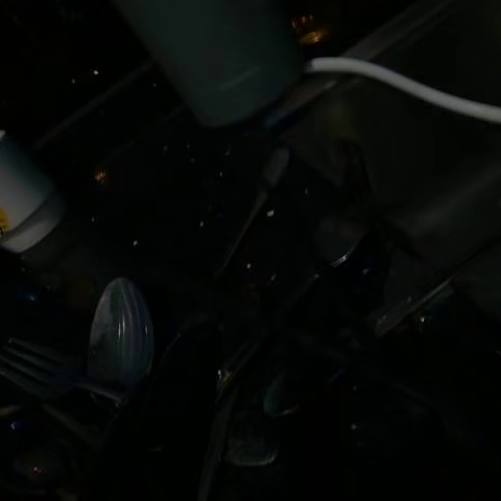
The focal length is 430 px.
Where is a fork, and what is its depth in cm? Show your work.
Position in the image: (43, 371)
Endpoints: (50, 399), (65, 355)
Size in the image = sqrt((65 - 50)^2 + (399 - 355)^2) = 46 px
True size: about 2.5 cm
Distance from the camera = focal length * true size / size in the image = 430 * 2.5 / 46 = 23.4 cm
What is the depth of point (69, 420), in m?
0.191
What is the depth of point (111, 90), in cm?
41.3
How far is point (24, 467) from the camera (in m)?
0.175
